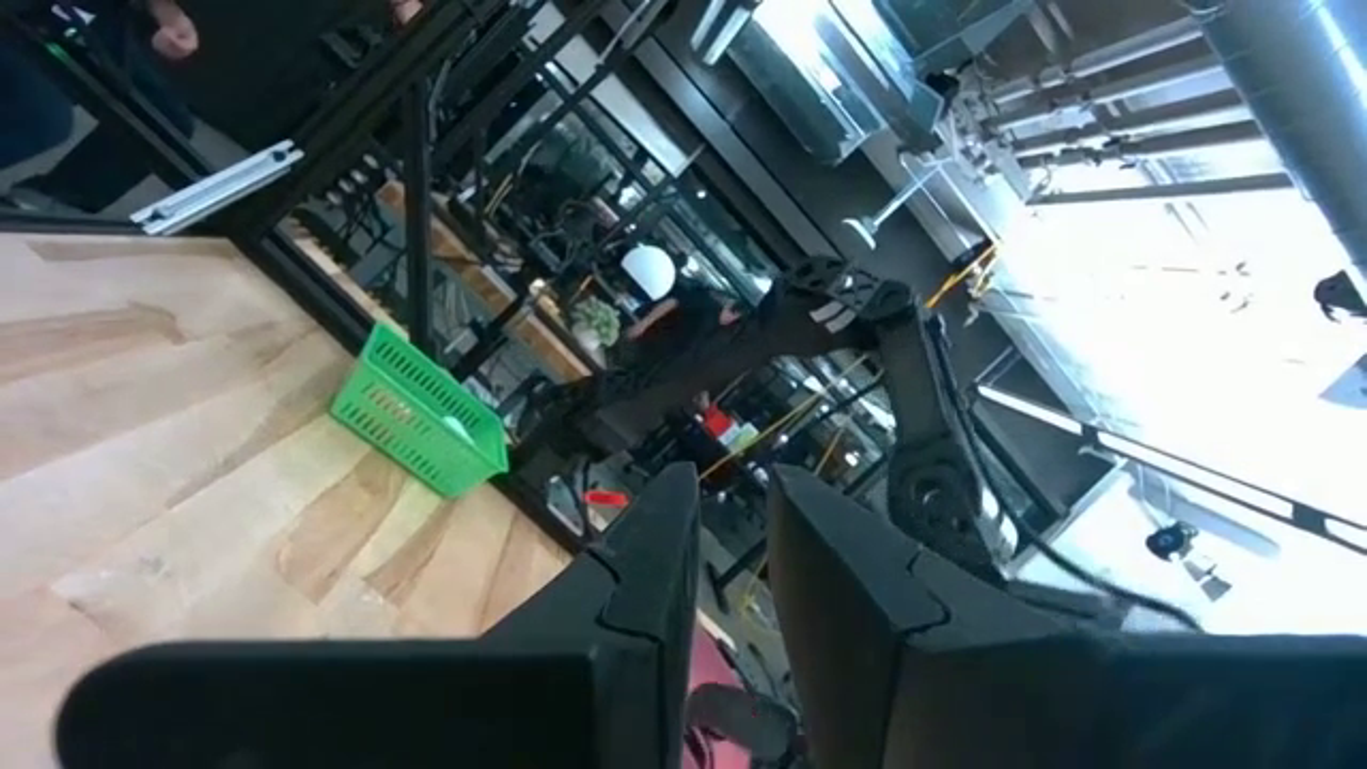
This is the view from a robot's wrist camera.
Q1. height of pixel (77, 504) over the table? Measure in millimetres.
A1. It's 0mm up.

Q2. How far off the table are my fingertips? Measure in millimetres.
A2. I'd estimate 240mm.

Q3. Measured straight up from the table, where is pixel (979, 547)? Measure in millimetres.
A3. It's 284mm up.

